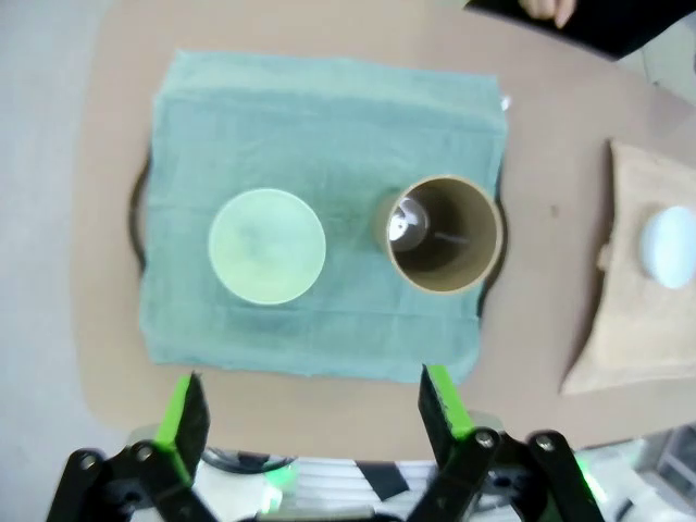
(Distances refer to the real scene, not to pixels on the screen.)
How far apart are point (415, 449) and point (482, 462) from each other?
0.452 metres

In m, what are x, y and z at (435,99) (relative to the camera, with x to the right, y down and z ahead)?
(0.102, -0.185, 0.406)

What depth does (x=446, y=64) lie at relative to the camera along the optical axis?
0.414 m

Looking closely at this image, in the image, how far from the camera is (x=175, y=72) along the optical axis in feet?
1.284

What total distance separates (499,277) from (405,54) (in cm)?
28.9

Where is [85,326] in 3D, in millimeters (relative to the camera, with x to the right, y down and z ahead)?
(-341, 80, 439)

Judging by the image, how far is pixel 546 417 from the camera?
19.56 inches

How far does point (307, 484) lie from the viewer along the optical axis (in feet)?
2.128

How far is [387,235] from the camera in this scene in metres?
0.279

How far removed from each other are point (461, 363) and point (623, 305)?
0.881 ft

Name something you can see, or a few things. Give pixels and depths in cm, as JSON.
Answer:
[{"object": "pale green bowl", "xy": [266, 246], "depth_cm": 39.7}, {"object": "teal mat", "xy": [326, 120], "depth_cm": 40.3}]

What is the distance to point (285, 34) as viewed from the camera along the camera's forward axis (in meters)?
0.399

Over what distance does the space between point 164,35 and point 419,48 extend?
30.8 centimetres

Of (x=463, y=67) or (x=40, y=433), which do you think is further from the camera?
(x=40, y=433)

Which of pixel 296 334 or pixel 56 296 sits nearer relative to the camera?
pixel 296 334

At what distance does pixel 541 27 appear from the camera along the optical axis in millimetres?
456

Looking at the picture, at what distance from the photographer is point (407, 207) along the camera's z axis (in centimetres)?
43.0

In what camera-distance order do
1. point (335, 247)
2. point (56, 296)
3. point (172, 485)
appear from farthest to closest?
point (56, 296) > point (335, 247) > point (172, 485)
